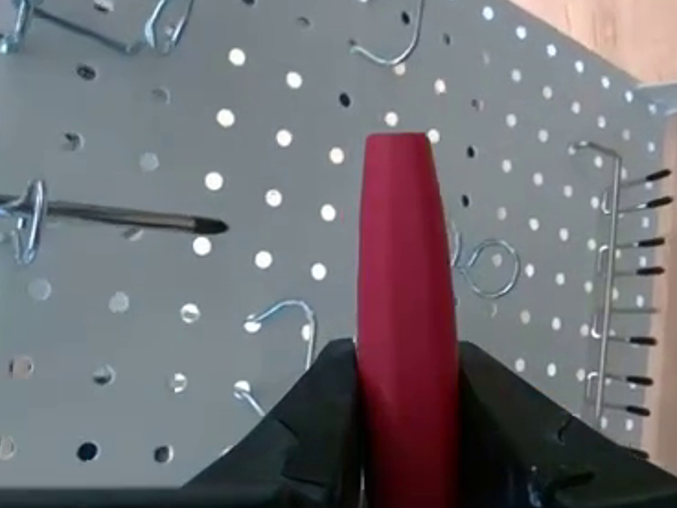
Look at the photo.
[request] How far off is the spot at x=32, y=396 from whoever took this picture, in millimetres? No need to be exact. Tell me briefly.
[reply] Around 208 millimetres.
[request] Calculate the distance from the green-handled screwdriver @ x=4, y=208 to the spot at x=370, y=365. [millimetres] No need to be exact. Tell me briefly.
[reply] Approximately 160 millimetres.
[request] What's the distance between the spot at x=508, y=277 and the spot at x=32, y=396, in millimetres? No need to be exact. Tell me briefly.
[reply] I get 233 millimetres.
[request] Camera distance of the green-handled screwdriver @ x=4, y=208, in millimetres? No need to be exact. Tell me briefly.
[reply] Somewhere near 195 millimetres.
